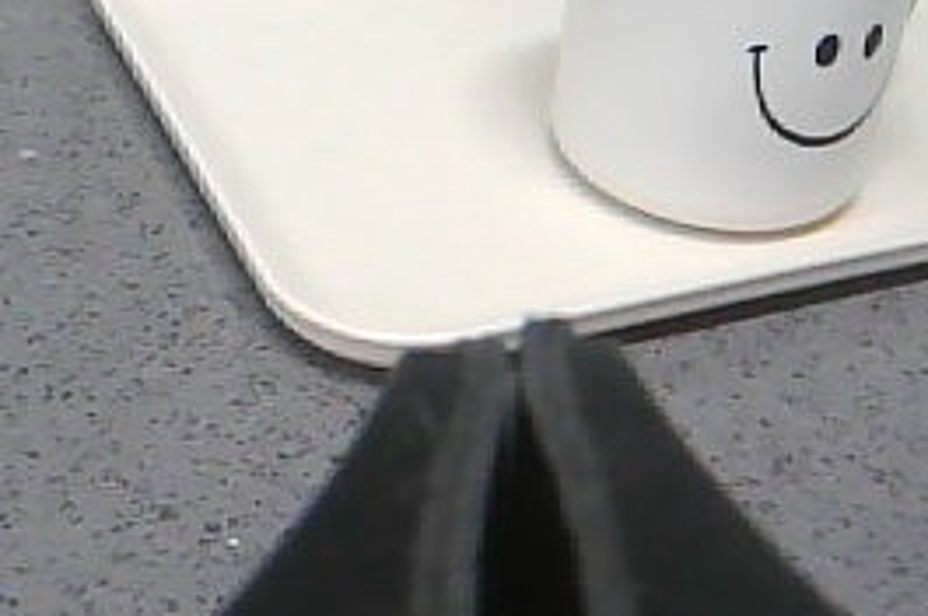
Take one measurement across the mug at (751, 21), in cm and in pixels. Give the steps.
Actual size ≈ 8.4 cm
Endpoints: (565, 2), (902, 38)
Size in the image = √((902 − 565)² + (38 − 2)²) = 339 px
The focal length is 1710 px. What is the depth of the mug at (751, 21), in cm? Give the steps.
Distance from the camera = focal length × actual size ÷ size in the image = 1710 × 8.4 ÷ 339 = 42.4 cm
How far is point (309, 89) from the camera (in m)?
0.484
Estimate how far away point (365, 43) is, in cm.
51.0
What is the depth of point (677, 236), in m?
0.438
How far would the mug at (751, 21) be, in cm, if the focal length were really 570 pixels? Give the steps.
Distance from the camera = focal length × actual size ÷ size in the image = 570 × 8.4 ÷ 339 = 14.1 cm
